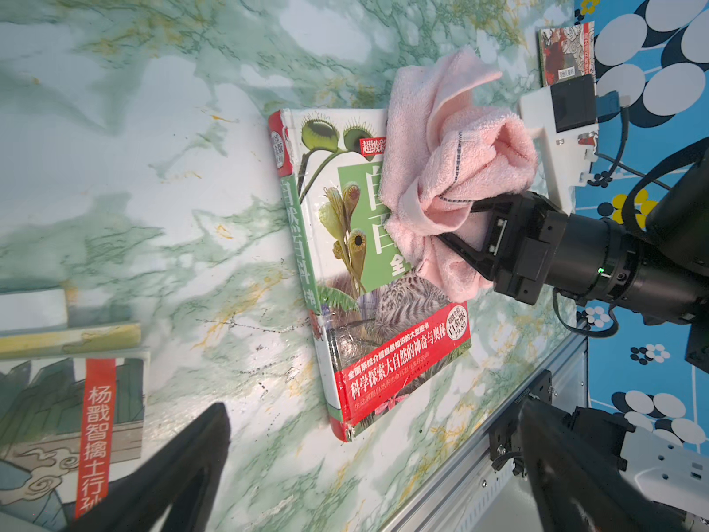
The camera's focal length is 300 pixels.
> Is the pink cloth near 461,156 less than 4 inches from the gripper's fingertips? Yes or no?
No
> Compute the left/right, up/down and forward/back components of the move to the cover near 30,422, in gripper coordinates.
Left 6.3 inches; down 1.7 inches; forward 1.2 inches
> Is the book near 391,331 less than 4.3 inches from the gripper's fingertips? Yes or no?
No
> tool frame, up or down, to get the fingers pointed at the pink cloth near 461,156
Up
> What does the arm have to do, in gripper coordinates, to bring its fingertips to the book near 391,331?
Right 0.9 inches; down 4.0 inches; forward 6.1 inches
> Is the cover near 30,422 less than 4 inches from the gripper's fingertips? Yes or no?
No
